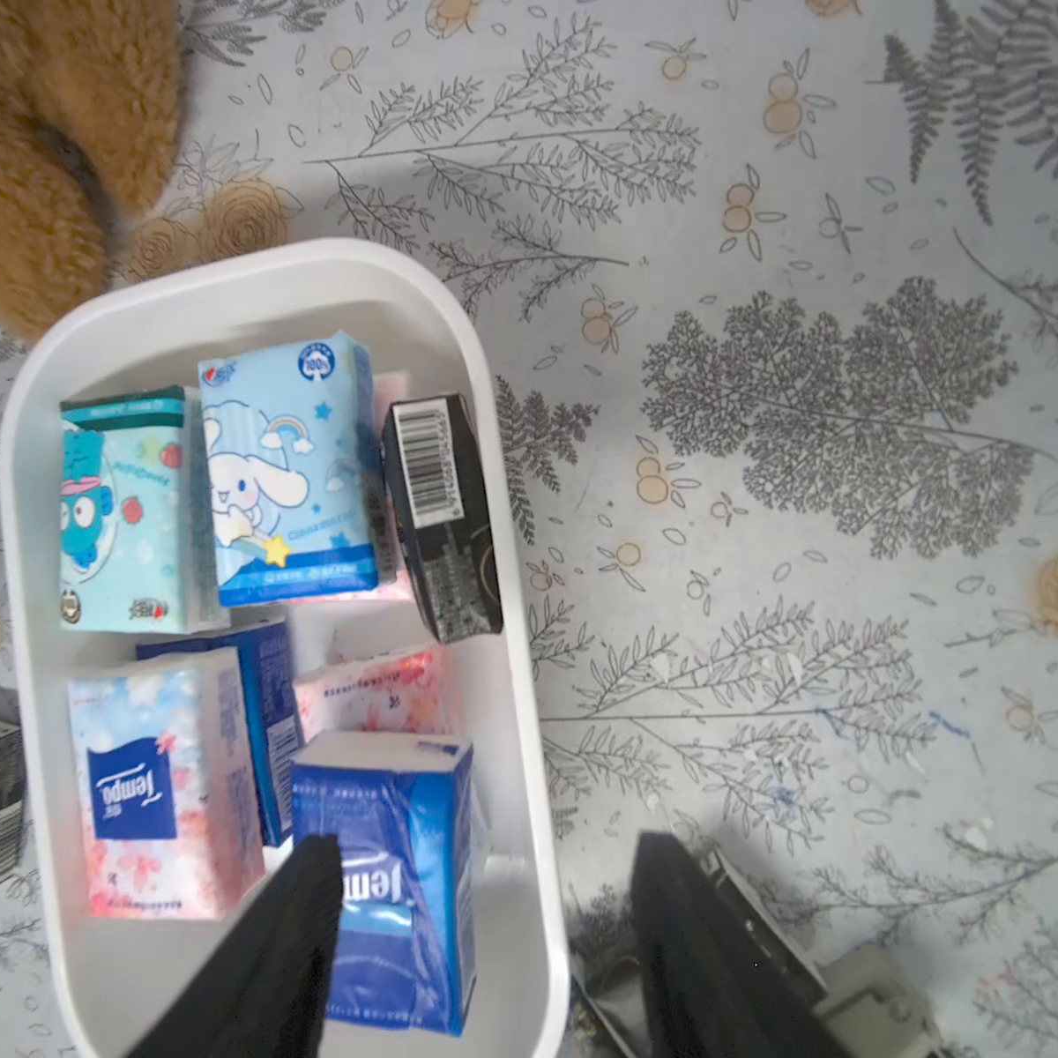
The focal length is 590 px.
Quick one: depth of the black packet near (433, 468), in cm? Roughly is fine.

16 cm

How much distance separates the camera from the white storage box, in cm? Roughly is fine.

18 cm

Tell me if the black packet near (433, 468) would slide into a 6 cm opening without touching the sides.

Yes

